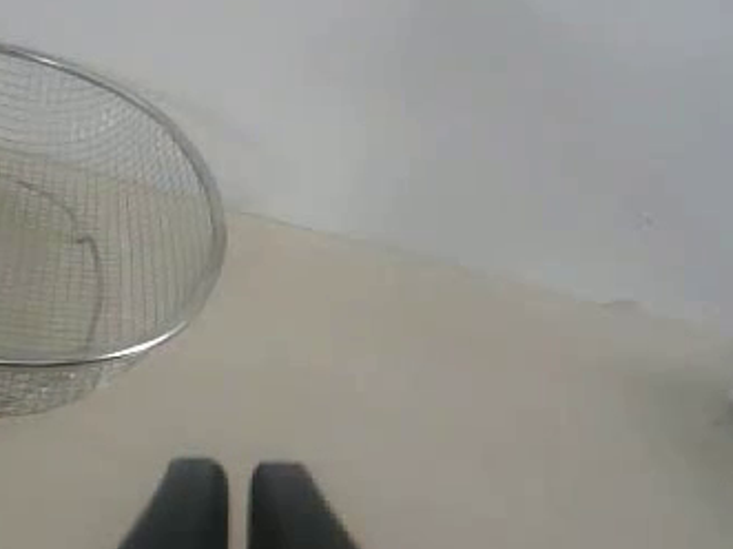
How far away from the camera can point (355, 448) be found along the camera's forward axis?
50.9 centimetres

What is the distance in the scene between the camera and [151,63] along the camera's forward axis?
618mm

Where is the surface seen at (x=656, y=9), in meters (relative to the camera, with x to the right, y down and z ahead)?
(0.159, -0.147, 0.630)

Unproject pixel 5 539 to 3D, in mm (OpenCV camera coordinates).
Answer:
(-130, 96, 383)

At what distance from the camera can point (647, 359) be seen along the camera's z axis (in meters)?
0.71

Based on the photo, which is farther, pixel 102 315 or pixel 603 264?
pixel 603 264

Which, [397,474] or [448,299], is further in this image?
[448,299]

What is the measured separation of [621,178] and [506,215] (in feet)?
0.24

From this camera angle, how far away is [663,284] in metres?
0.75

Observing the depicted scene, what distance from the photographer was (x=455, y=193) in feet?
2.27

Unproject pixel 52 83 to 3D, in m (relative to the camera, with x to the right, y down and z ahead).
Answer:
(-0.180, -0.110, 0.612)

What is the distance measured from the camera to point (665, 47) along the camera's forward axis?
2.117 ft

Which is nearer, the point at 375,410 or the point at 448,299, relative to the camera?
the point at 375,410

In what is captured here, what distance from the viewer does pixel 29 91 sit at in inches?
24.12

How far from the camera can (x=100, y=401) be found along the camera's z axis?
1.542 feet

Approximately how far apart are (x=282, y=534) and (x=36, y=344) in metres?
0.42

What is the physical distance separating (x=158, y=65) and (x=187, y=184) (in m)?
0.07

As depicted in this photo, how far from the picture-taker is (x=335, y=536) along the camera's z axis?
9.3 centimetres

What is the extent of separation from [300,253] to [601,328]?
20.6cm

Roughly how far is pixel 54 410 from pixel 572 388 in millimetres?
310
